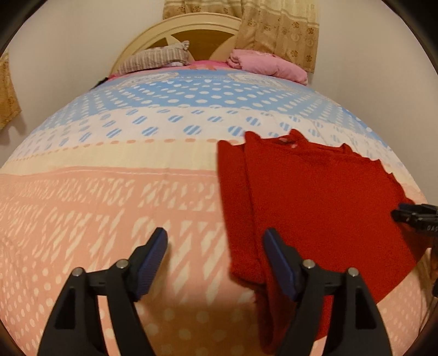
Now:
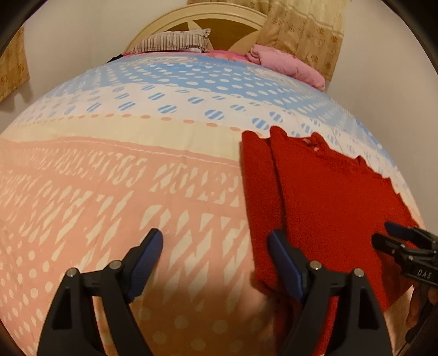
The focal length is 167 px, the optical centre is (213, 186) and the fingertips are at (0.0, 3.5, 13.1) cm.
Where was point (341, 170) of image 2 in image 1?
[321, 162]
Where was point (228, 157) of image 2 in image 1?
[205, 168]
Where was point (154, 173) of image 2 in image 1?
[141, 191]
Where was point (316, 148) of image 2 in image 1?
[294, 145]
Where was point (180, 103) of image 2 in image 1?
[161, 124]
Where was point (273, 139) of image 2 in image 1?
[247, 145]
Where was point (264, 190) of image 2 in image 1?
[235, 194]
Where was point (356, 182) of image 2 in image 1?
[339, 171]
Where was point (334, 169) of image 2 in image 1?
[313, 163]
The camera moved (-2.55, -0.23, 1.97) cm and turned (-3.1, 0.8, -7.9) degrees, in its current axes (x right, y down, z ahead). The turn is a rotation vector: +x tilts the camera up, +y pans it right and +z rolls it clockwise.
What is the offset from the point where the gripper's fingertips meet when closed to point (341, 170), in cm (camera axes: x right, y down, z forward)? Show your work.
Same point in image 1: (321, 162)
Lens distortion: too large to triangulate
Depth by eye ≈ 20.0 cm
Right of the camera ≈ 19.6 cm
Down from the camera ≈ -2.5 cm
Offset = (right, down, depth) - fingertips = (19.6, -2.5, 20.0) - (0.0, 3.5, 13.1) = (19.6, -6.0, 6.9) cm
If I closed now, would that point be between the fingertips? no
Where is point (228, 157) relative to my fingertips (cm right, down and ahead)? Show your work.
Same point in image 1: (205, 168)
Lens distortion: small
With the camera's turn undone = (205, 168) rotated by (3.1, -0.8, 7.9) degrees = (206, 158)
Parallax in x = 206 - 228 = -22 px
Pixels from centre = 206 - 213 = -7 px
Depth = (focal length * move right - pixels from centre * move ahead) / parallax = (167 * (-2.55) - (-7) * 1.97) / (-22) = (-425.85 - (-13.79)) / (-22) = -412.06 / (-22) = 18.7 cm
Right of the camera = (x - centre x) * depth / focal length = (228 - 213) * 18.7 / 167 = 1.7 cm
Down from the camera = (y - centre y) * depth / focal length = (157 - 186) * 18.7 / 167 = -3.2 cm
Offset = (right, down, depth) - fingertips = (1.7, -3.2, 18.7) - (0.0, 3.5, 13.1) = (1.7, -6.7, 5.6) cm
If I closed now, would that point be between the fingertips? no
